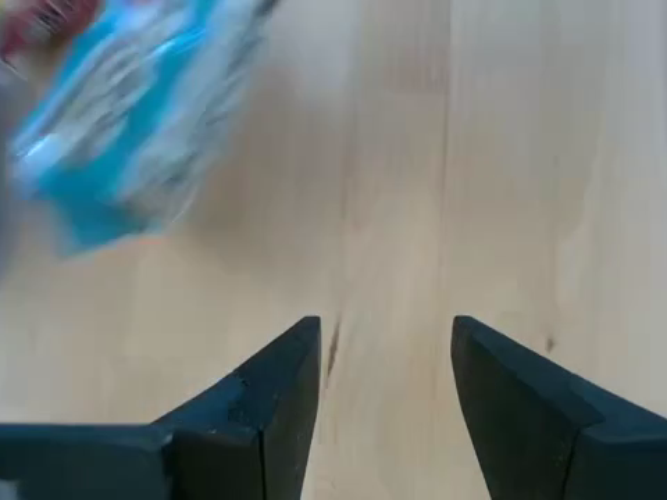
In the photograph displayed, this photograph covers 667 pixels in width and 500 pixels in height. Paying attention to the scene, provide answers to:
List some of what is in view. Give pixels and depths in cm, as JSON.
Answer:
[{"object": "packet", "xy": [132, 97], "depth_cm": 13.3}]

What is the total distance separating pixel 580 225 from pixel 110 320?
0.708 ft

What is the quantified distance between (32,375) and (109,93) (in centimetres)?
15.2

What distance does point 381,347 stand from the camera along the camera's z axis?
191 millimetres

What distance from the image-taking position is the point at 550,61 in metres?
0.207

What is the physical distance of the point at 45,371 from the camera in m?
0.212

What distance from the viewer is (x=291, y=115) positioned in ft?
0.725

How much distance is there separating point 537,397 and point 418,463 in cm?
13.0

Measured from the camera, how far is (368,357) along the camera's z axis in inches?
7.52

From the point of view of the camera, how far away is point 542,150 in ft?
0.651

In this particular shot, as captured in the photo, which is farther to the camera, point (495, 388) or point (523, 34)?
point (523, 34)

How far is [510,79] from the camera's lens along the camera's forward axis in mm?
208

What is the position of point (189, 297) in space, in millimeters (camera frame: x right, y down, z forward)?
(-66, 22, 209)

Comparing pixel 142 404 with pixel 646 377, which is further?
pixel 142 404

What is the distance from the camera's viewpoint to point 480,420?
86mm

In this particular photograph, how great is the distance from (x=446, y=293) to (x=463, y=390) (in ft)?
0.325

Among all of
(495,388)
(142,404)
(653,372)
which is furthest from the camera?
(142,404)

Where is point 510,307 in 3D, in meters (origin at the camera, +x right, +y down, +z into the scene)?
(0.074, 0.024, 0.186)
